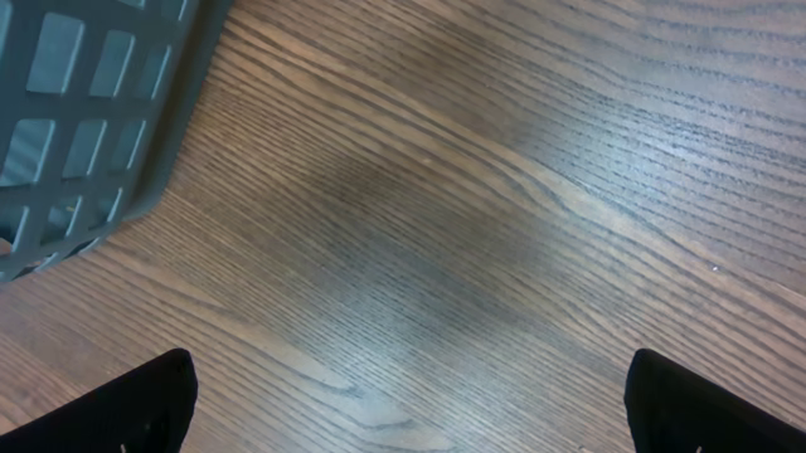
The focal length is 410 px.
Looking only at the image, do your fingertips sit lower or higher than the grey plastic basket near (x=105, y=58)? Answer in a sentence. The fingertips are lower in the image.
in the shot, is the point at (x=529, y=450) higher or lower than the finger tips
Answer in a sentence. The point at (x=529, y=450) is lower in the shot.
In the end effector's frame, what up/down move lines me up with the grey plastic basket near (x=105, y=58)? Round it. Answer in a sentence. The up/down offset of the grey plastic basket near (x=105, y=58) from the tool axis, in the tool frame, is 6cm up.
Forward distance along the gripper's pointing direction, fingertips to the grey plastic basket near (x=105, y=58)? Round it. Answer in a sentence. The axial distance from the jaws to the grey plastic basket near (x=105, y=58) is 10cm.
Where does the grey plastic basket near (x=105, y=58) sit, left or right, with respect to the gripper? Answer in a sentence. With respect to the fingers, the grey plastic basket near (x=105, y=58) is located on the left.
